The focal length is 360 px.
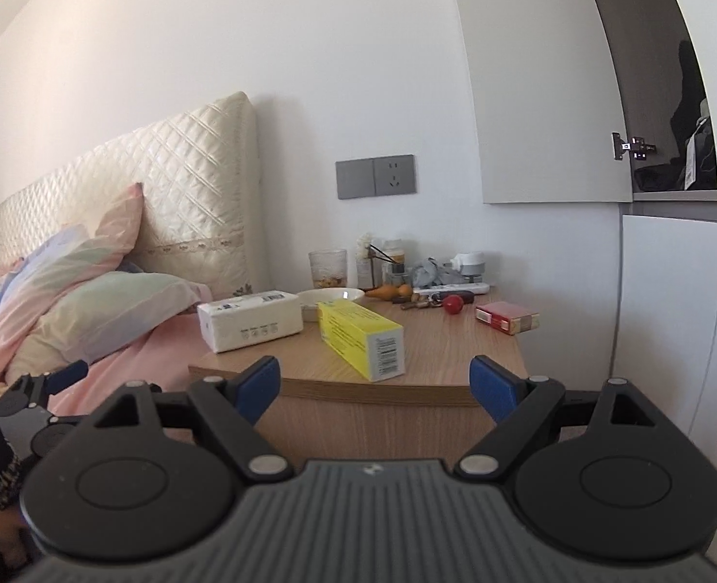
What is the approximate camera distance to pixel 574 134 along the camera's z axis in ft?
1.941

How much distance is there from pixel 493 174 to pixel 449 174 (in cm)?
9.2

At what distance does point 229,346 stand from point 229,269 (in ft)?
1.054

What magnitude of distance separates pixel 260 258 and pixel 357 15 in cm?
61.8

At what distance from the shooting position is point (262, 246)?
0.803 metres

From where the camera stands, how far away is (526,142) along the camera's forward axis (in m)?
0.627

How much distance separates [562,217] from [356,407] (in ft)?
1.935

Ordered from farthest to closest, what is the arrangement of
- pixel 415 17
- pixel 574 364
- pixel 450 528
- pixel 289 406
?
pixel 574 364, pixel 415 17, pixel 289 406, pixel 450 528

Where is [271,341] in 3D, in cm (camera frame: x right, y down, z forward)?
(-12.1, 6.9, 49.1)

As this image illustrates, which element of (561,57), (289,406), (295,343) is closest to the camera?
(289,406)

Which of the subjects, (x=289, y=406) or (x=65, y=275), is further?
(x=65, y=275)

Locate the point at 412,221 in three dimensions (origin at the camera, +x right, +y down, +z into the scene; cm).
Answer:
(11.4, -14.8, 74.6)

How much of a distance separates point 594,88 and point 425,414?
0.725 metres

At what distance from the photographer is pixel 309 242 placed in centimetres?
81.2

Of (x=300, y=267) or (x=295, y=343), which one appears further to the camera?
(x=300, y=267)

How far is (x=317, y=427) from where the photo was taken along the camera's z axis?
38.6 centimetres

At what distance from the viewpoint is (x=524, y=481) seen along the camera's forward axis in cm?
5.0

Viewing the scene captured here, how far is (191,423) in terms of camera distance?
8.4 cm

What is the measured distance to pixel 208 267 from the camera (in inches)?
28.55

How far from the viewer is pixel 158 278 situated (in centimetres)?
56.2

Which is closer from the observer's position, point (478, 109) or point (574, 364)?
point (478, 109)

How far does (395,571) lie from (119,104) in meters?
1.298

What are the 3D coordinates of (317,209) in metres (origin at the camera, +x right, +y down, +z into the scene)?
(-0.092, -0.183, 0.790)
